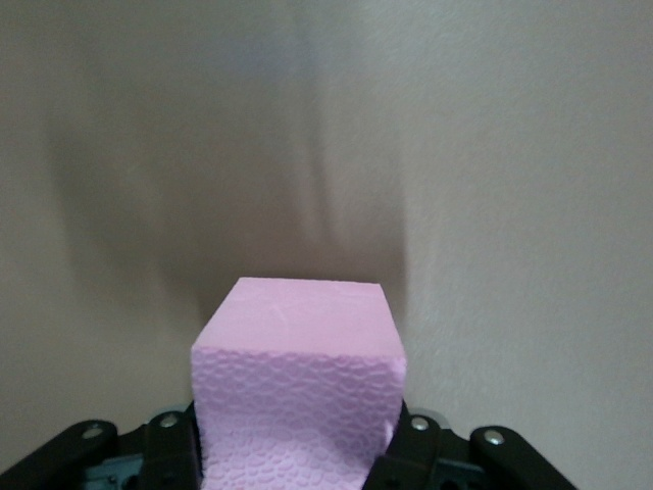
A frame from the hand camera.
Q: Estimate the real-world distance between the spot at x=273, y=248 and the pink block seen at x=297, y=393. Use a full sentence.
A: The segment joining the spot at x=273, y=248 and the pink block seen at x=297, y=393 has a length of 3 inches.
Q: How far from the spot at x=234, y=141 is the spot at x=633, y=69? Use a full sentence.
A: The vector from the spot at x=633, y=69 to the spot at x=234, y=141 has a length of 6 inches.
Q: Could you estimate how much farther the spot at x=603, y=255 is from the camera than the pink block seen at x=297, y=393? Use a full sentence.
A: The camera's distance to the spot at x=603, y=255 is greater than its distance to the pink block seen at x=297, y=393 by 2 inches.
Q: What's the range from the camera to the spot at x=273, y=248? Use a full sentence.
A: From where the picture was taken, the spot at x=273, y=248 is about 7 inches away.
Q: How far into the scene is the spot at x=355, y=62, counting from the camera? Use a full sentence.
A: The distance between the camera and the spot at x=355, y=62 comes out to 6 inches.
